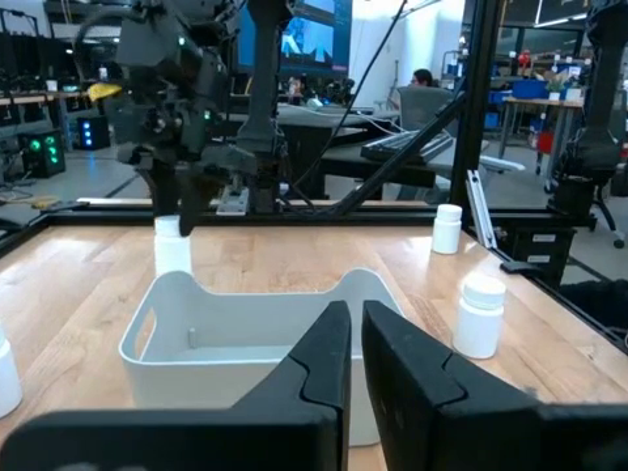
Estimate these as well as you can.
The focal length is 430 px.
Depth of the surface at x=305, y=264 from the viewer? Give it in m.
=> around 0.597 meters
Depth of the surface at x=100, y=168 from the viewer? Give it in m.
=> around 3.908 meters
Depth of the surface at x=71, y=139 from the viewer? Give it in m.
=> around 4.274 meters
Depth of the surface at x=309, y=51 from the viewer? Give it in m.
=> around 1.436 meters
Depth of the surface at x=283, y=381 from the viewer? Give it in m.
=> around 0.065 meters
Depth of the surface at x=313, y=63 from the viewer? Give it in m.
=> around 1.473 meters
